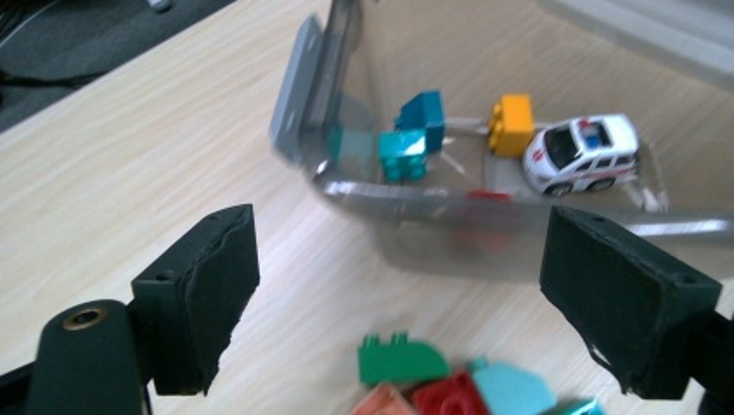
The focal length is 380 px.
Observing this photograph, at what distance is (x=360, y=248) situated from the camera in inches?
10.26

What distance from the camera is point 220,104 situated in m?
0.33

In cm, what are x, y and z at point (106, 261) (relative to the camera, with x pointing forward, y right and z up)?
(27.3, -19.1, -3.9)

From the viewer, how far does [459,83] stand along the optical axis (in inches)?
12.43

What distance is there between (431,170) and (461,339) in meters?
0.12

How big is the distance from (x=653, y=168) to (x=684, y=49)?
0.12m

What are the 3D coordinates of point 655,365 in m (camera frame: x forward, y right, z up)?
(0.064, 0.050, -0.027)

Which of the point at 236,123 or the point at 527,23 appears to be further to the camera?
the point at 527,23

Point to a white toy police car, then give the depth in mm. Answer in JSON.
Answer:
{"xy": [580, 154], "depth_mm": 232}

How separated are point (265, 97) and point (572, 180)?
0.25 metres

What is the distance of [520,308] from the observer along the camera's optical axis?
0.767ft

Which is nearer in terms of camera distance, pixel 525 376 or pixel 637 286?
pixel 637 286

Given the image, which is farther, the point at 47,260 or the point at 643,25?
the point at 643,25

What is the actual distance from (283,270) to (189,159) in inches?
5.15

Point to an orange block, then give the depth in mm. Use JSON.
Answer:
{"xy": [509, 123], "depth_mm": 254}

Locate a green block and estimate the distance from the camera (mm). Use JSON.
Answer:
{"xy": [400, 360], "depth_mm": 198}

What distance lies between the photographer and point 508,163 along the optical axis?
0.910ft

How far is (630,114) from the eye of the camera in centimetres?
29.1

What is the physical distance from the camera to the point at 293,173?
29.3cm

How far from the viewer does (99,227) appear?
0.942ft
